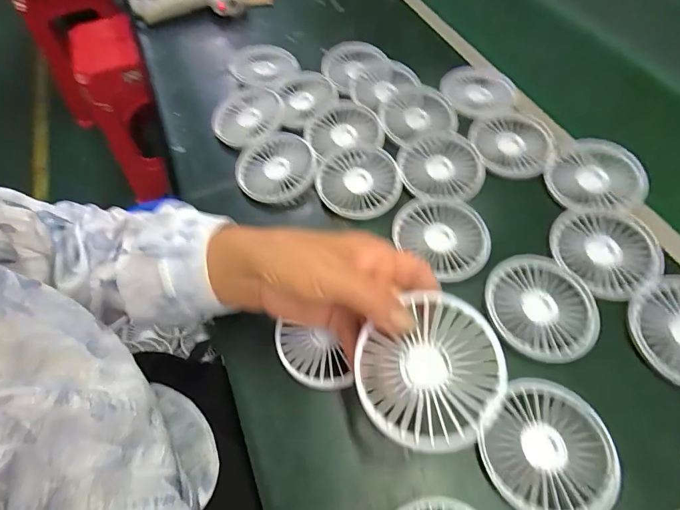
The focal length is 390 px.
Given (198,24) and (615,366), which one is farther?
(198,24)

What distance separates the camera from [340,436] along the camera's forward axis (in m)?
0.298

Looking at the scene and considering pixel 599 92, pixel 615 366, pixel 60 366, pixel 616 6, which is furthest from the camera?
pixel 616 6

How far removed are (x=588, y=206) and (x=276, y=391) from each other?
12.99 inches

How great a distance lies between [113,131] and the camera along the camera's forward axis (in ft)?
3.585

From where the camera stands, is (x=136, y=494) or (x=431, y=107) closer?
(x=136, y=494)

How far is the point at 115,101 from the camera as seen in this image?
104.3 cm

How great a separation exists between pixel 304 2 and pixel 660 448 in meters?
0.758

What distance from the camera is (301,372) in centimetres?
31.0

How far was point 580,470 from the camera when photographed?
0.862 feet

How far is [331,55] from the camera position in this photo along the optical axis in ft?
1.756

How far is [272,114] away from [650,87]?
436 millimetres

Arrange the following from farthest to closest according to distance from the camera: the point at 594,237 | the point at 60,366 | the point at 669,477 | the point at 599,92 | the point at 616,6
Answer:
the point at 616,6, the point at 599,92, the point at 594,237, the point at 669,477, the point at 60,366

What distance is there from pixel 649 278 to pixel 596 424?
13.9 centimetres

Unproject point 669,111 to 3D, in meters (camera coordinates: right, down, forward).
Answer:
(0.354, -0.154, 0.417)

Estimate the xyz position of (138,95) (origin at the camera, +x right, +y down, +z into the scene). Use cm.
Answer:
(-52.8, -41.6, 101.4)

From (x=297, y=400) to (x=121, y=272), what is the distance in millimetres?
166

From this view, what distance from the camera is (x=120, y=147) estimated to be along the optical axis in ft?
3.662

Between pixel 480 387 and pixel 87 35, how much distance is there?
4.091ft

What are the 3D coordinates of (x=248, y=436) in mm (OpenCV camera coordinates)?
(-73, 145, 308)

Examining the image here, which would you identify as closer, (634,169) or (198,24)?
(634,169)

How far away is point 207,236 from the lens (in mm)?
284

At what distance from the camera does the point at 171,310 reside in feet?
1.005
